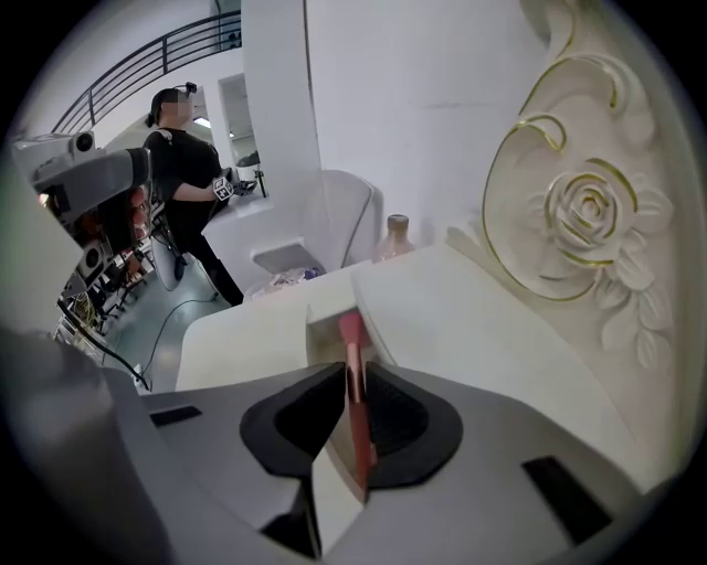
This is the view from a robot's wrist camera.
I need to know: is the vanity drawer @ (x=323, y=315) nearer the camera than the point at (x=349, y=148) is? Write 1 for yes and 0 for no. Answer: 1
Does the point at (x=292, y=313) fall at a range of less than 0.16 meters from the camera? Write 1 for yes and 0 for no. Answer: 0
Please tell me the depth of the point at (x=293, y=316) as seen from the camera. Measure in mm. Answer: Maybe 240 millimeters.
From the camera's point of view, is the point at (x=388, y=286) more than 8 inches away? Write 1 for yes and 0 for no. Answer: 0
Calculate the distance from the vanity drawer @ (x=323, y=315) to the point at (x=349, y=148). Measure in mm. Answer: 463 millimeters or so.
